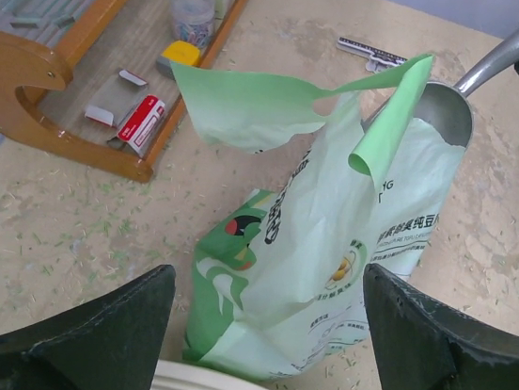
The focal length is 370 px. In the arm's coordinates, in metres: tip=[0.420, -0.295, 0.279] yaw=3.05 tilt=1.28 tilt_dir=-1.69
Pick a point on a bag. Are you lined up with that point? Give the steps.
Bag: pixel (276, 306)
Going straight down, the gripper lands at: (261, 313)
Error right in the image ≈ 0.010 m
Error up in the image ≈ 0.004 m
Image right, in the arm's axes = (cos(yaw), sin(yaw)) = (cos(3.05), sin(3.05)) = (-0.996, 0.091)
Image up, in the arm's axes = (-sin(yaw), cos(yaw)) = (-0.091, -0.996)
Move = error right × image right + error up × image up = 0.010 × (-0.996, 0.091) + 0.004 × (-0.091, -0.996) = (-0.010, -0.003) m
Target = tip + move = (0.420, -0.295) + (-0.010, -0.003) = (0.410, -0.298) m
Length of the move = √((-0.010)² + (-0.003)²) = 0.010 m
Lined up (within 0.02 m)? 0.010 < 0.02, so yes
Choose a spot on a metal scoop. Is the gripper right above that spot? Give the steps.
Metal scoop: pixel (444, 106)
Going straight down, the gripper lands at: (261, 313)
Error right in the image ≈ 0.140 m
Error up in the image ≈ 0.156 m
Image right, in the arm's axes = (cos(yaw), sin(yaw)) = (cos(3.05), sin(3.05)) = (-0.996, 0.091)
Image up, in the arm's axes = (-sin(yaw), cos(yaw)) = (-0.091, -0.996)
Move = error right × image right + error up × image up = 0.140 × (-0.996, 0.091) + 0.156 × (-0.091, -0.996) = (-0.154, -0.143) m
Target = tip + move = (0.420, -0.295) + (-0.154, -0.143) = (0.266, -0.438) m
Length of the move = √((-0.154)² + (-0.143)²) = 0.210 m
Lined up (within 0.02 m)? 0.210 ≥ 0.02, so no
